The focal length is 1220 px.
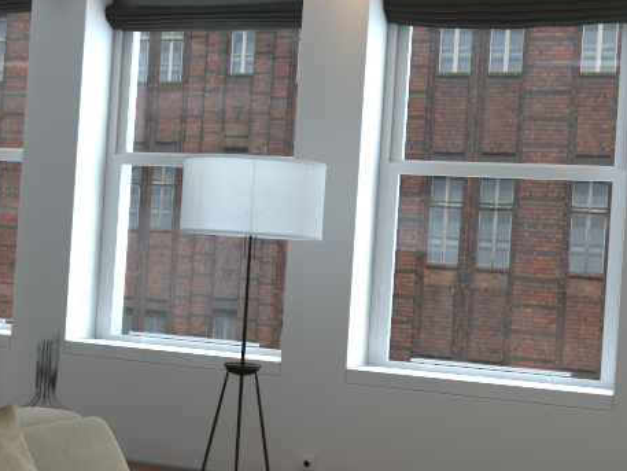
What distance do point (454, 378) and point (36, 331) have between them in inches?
104

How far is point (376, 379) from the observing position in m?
6.61

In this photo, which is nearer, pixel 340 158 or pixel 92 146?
pixel 340 158

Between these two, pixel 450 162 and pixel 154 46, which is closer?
pixel 450 162

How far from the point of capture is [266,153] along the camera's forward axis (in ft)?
24.0

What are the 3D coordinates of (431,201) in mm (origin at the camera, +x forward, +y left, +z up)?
(6879, -667, 193)

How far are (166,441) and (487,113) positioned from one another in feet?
8.67

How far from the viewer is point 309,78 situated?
269 inches

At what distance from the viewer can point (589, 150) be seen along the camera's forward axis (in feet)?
21.6

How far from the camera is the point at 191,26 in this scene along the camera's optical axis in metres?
7.45

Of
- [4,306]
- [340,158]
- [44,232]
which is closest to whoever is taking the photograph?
[340,158]

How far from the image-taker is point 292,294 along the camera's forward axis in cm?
682

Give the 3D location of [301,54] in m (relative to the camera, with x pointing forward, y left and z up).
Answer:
(6.86, 0.07, 1.02)

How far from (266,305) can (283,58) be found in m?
1.48

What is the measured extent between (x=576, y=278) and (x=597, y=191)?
0.48 m

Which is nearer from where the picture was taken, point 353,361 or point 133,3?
point 353,361

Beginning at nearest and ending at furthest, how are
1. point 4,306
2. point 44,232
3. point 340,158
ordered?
point 340,158 < point 44,232 < point 4,306

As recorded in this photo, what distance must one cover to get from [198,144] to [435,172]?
1.55 metres

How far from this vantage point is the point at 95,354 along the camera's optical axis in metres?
7.29

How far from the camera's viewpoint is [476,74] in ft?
22.5

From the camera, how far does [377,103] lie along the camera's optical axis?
6.92 m

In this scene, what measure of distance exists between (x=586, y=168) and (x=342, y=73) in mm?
1431

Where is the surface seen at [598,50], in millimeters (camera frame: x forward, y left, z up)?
(6596, -1544, 1002)
